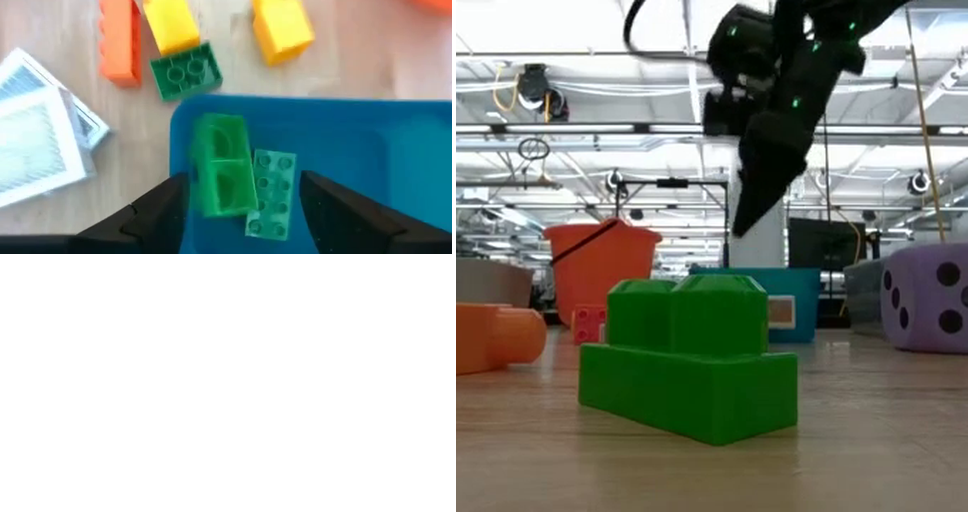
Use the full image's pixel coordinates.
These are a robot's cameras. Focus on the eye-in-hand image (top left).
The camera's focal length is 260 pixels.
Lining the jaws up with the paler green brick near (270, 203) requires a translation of 3 centimetres to the right and 6 centimetres down.
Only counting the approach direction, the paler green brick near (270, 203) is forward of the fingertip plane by 6 centimetres.
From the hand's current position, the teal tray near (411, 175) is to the right.
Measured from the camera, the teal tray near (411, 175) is 20 centimetres away.
